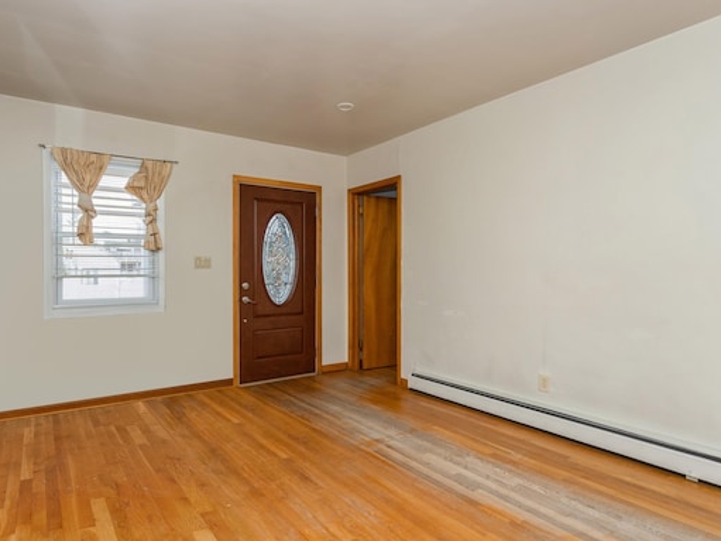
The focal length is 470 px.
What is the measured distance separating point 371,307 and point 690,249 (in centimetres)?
335

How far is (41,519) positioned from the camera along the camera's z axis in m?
2.13

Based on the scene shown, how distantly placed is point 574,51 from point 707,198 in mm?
1162

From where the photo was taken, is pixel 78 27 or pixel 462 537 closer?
pixel 462 537

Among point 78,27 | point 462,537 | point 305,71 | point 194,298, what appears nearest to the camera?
point 462,537

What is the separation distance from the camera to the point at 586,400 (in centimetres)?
326

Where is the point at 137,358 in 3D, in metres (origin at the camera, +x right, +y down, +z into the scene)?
(-2.01, 0.79, 4.11)

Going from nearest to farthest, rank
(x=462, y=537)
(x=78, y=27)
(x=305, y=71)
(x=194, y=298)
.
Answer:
(x=462, y=537)
(x=78, y=27)
(x=305, y=71)
(x=194, y=298)

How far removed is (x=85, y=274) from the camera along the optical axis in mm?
3892

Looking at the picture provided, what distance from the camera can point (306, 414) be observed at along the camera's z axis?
3.80 m

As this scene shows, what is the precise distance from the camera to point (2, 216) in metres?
3.48

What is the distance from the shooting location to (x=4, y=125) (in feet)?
11.4

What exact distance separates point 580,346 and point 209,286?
3.24 meters

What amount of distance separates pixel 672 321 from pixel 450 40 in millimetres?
2089

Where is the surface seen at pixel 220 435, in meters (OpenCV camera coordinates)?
(-1.00, 1.17, 3.28)

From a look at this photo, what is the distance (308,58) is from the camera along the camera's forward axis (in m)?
2.97

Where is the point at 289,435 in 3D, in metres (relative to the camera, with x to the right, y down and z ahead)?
(-0.50, 1.17, 3.30)

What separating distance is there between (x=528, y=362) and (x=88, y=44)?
364 centimetres

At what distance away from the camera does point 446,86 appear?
3509 mm

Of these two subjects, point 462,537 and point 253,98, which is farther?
point 253,98

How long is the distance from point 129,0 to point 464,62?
2.01 meters

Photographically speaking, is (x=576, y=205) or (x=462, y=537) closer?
(x=462, y=537)

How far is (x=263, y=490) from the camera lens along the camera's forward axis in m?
2.48
